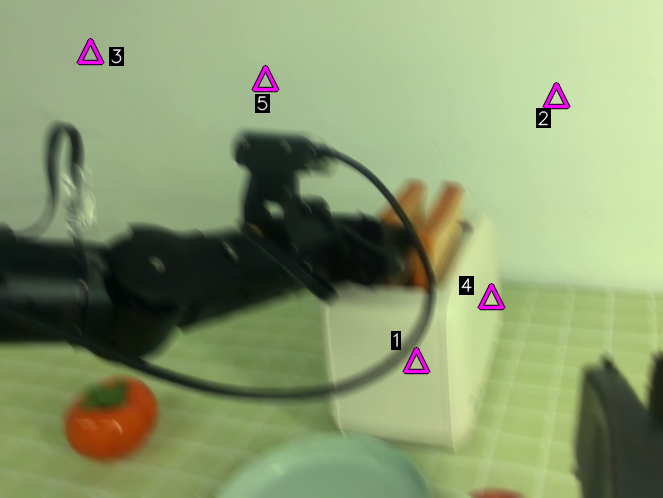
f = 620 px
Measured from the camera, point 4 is 25.1 inches away.
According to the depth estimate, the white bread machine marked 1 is 20.6 inches from the camera.
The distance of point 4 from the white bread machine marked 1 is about 6.1 inches.
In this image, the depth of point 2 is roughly 29.3 inches.
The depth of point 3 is 39.4 inches.
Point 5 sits 35.6 inches from the camera.
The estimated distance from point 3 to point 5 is 11.7 inches.
